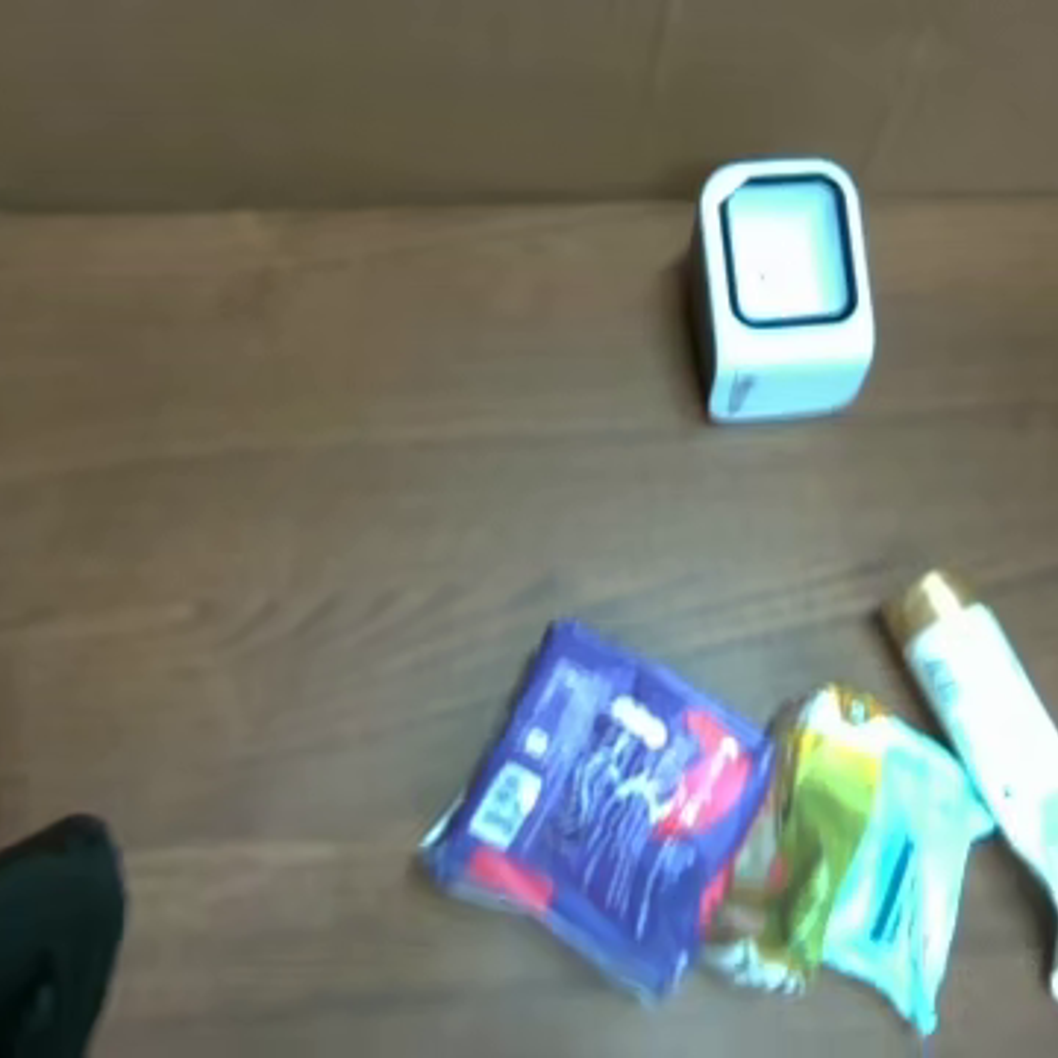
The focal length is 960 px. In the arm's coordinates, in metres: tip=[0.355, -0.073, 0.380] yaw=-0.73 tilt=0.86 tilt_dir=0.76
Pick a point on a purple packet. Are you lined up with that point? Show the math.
Purple packet: pixel (609, 800)
Going straight down, the gripper lands at: (510, 917)
Gap right in the picture ≈ 0.040 m
Gap up in the picture ≈ 0.048 m
Picture right, in the arm's axes = (cos(yaw), sin(yaw)) = (cos(-0.73), sin(-0.73)) = (0.745, -0.667)
Picture up, in the arm's axes = (-sin(yaw), cos(yaw)) = (0.667, 0.745)
Move = gap right · picture right + gap up · picture up = 0.040 · (0.745, -0.667) + 0.048 · (0.667, 0.745) = (0.062, 0.009) m
New position = tip + move = (0.355, -0.073) + (0.062, 0.009) = (0.417, -0.064) m
Distance to move = √(0.062² + 0.009²) = 0.063 m
Lined up (within 0.02 m)? 0.063 ≥ 0.02, so no
